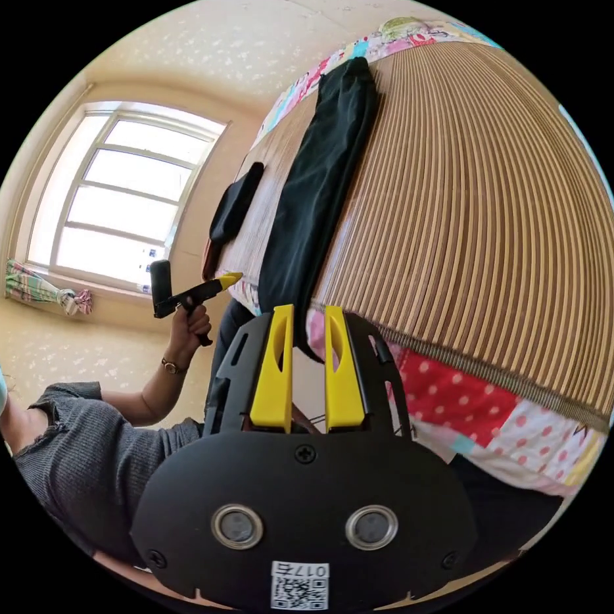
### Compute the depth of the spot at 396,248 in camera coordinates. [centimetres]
14.4 centimetres

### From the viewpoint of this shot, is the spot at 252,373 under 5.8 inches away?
Yes

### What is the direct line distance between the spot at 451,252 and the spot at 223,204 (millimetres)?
846 millimetres

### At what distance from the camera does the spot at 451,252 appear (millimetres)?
109 millimetres

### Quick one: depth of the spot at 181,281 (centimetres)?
142.1 centimetres

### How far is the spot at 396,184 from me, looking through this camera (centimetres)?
15.2 centimetres

